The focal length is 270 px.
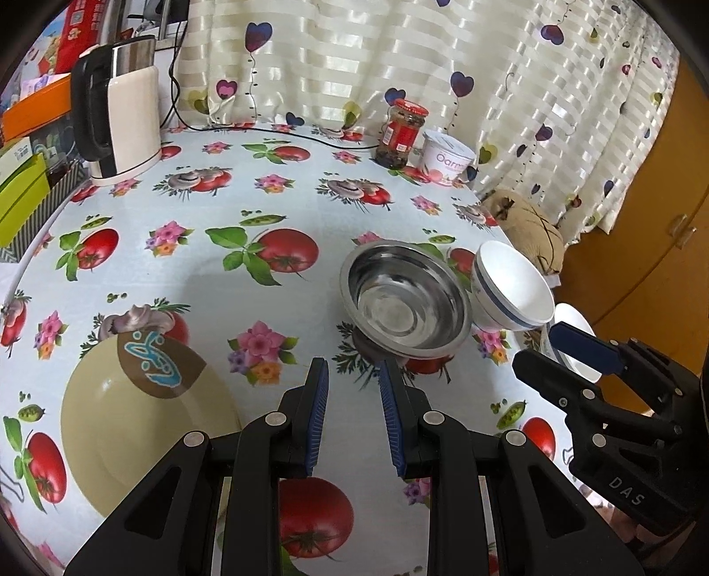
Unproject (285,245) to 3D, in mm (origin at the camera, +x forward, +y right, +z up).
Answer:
(287, -73, 57)

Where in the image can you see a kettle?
(120, 120)

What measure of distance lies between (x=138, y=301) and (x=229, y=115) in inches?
18.58

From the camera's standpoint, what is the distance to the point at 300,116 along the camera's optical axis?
1.596 ft

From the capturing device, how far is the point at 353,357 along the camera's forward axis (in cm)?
23.0

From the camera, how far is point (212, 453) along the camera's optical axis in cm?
6.1

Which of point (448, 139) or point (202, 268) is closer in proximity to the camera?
point (202, 268)

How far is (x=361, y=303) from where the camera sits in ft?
0.870

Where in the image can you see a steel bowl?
[406, 301]

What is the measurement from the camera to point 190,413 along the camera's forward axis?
0.143 meters

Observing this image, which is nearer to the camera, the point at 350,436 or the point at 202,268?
the point at 350,436

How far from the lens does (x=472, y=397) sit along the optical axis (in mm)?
233

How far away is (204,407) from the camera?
5.74 inches

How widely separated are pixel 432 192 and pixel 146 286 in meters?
0.469

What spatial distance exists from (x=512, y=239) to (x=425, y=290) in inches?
19.46

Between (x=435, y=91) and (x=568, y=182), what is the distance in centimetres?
57.7

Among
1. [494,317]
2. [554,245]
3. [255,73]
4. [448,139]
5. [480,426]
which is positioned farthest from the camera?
[554,245]

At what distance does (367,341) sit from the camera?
242 millimetres

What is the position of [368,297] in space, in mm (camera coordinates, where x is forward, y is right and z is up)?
(271, 16, 0)
